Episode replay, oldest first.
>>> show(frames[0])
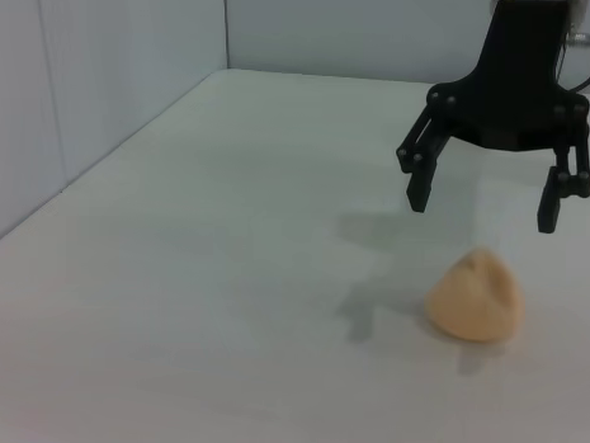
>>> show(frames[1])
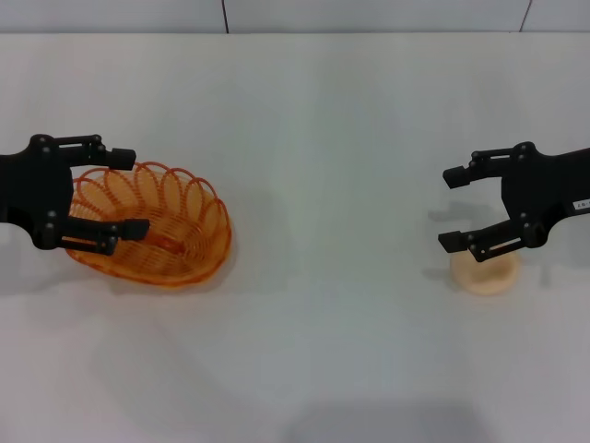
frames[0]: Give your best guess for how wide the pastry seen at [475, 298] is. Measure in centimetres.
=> around 5.6cm
